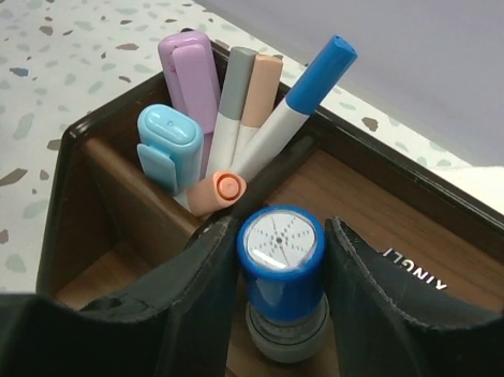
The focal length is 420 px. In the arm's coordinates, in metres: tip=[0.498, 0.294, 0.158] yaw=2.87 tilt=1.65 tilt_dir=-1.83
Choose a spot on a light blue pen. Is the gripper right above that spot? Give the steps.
Light blue pen: at (171, 148)
Where the gripper would land: (256, 368)
Offset right in the image ≈ -0.038 m
Offset up in the image ≈ 0.015 m
Image right, in the arm's axes = (cos(yaw), sin(yaw)) = (cos(2.87), sin(2.87)) = (-0.963, 0.268)
Image up, in the arm's axes = (-sin(yaw), cos(yaw)) = (-0.268, -0.963)
Move = offset right * image right + offset up * image up = -0.038 * (-0.963, 0.268) + 0.015 * (-0.268, -0.963) = (0.033, -0.025) m
Target = tip + move = (0.498, 0.294) + (0.033, -0.025) = (0.531, 0.269) m
Distance to move = sqrt(0.033^2 + (-0.025)^2) = 0.041 m
Lined up (within 0.02 m)? 0.041 >= 0.02, so no
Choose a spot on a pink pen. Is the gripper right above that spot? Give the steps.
Pink pen: at (184, 53)
Where the gripper would land: (256, 368)
Offset right in the image ≈ -0.043 m
Offset up in the image ≈ 0.073 m
Image right, in the arm's axes = (cos(yaw), sin(yaw)) = (cos(2.87), sin(2.87)) = (-0.963, 0.268)
Image up, in the arm's axes = (-sin(yaw), cos(yaw)) = (-0.268, -0.963)
Move = offset right * image right + offset up * image up = -0.043 * (-0.963, 0.268) + 0.073 * (-0.268, -0.963) = (0.022, -0.082) m
Target = tip + move = (0.498, 0.294) + (0.022, -0.082) = (0.520, 0.212) m
Distance to move = sqrt(0.022^2 + (-0.082)^2) = 0.085 m
Lined up (within 0.02 m)? 0.085 >= 0.02, so no
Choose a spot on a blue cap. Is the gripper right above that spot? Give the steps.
Blue cap: at (280, 244)
Where the gripper would land: (256, 368)
Offset right in the image ≈ -0.001 m
Offset up in the image ≈ -0.019 m (measured in the arm's xy plane; from this camera angle, the point appears above the landing spot)
Image right, in the arm's axes = (cos(yaw), sin(yaw)) = (cos(2.87), sin(2.87)) = (-0.963, 0.268)
Image up, in the arm's axes = (-sin(yaw), cos(yaw)) = (-0.268, -0.963)
Move = offset right * image right + offset up * image up = -0.001 * (-0.963, 0.268) + (-0.019) * (-0.268, -0.963) = (0.006, 0.018) m
Target = tip + move = (0.498, 0.294) + (0.006, 0.018) = (0.504, 0.312) m
Distance to move = sqrt(0.006^2 + 0.018^2) = 0.019 m
Lined up (within 0.02 m)? 0.019 < 0.02, so yes
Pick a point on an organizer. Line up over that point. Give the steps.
Organizer: at (114, 226)
Where the gripper would land: (256, 368)
Offset right in the image ≈ -0.082 m
Offset up in the image ≈ 0.045 m
Image right, in the arm's axes = (cos(yaw), sin(yaw)) = (cos(2.87), sin(2.87)) = (-0.963, 0.268)
Image up, in the arm's axes = (-sin(yaw), cos(yaw)) = (-0.268, -0.963)
Move = offset right * image right + offset up * image up = -0.082 * (-0.963, 0.268) + 0.045 * (-0.268, -0.963) = (0.067, -0.065) m
Target = tip + move = (0.498, 0.294) + (0.067, -0.065) = (0.565, 0.229) m
Distance to move = sqrt(0.067^2 + (-0.065)^2) = 0.093 m
Lined up to begin with (within 0.02 m)? 0.093 >= 0.02, so no
